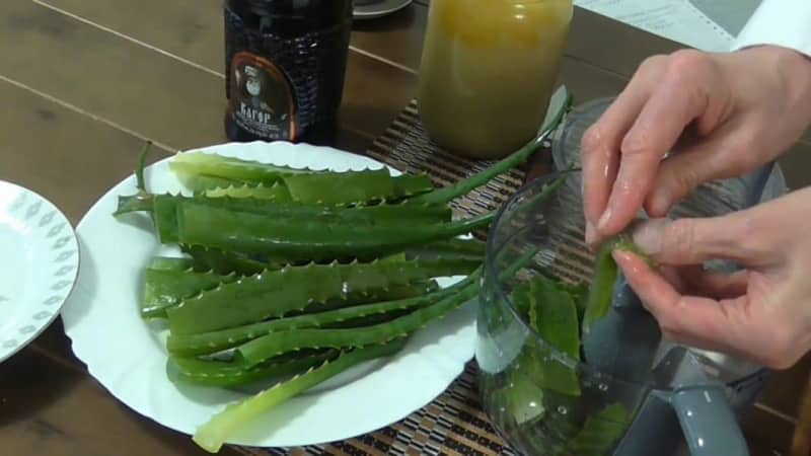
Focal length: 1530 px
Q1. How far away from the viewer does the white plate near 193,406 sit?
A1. Relative to the camera, the white plate near 193,406 sits at a depth of 90.0 cm.

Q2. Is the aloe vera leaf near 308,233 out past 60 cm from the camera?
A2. yes

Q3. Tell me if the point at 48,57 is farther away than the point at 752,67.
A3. yes

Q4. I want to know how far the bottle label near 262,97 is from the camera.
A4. The z-distance from the camera to the bottle label near 262,97 is 109.5 cm.

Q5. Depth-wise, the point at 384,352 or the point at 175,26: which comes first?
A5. Of the point at 175,26 and the point at 384,352, the one nearer the lens is the point at 384,352.

